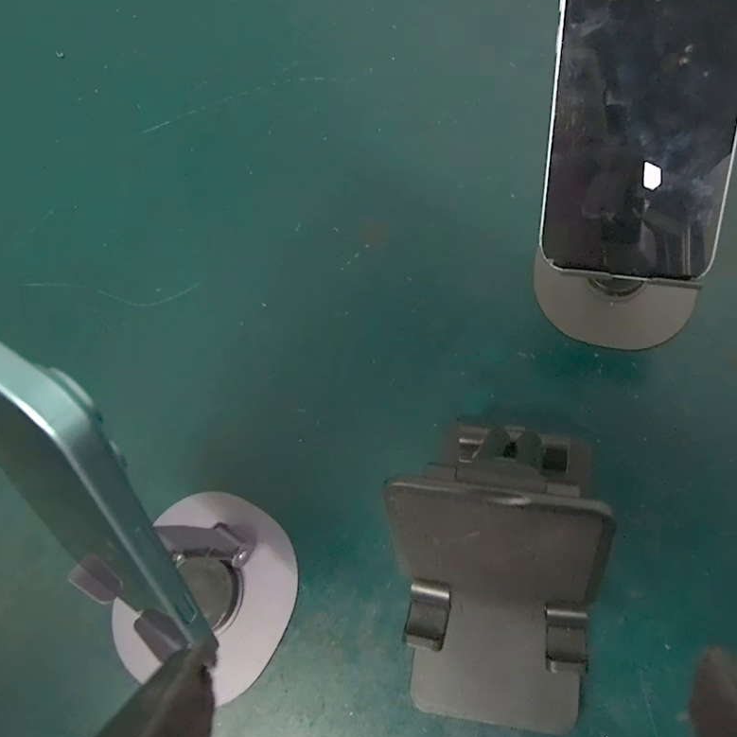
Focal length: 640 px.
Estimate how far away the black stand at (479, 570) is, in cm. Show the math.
Real size ~ 6.8 cm
Opposite edges: (396, 556), (598, 592)
Size in the image = sqrt((598 - 396)**2 + (592 - 556)**2) = 205 px
Depth = focal length * real size / size in the image = 640 * 6.8 / 205 = 21.2 cm
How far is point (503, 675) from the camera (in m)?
0.264
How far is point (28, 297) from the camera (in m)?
0.363
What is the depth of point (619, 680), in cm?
26.6
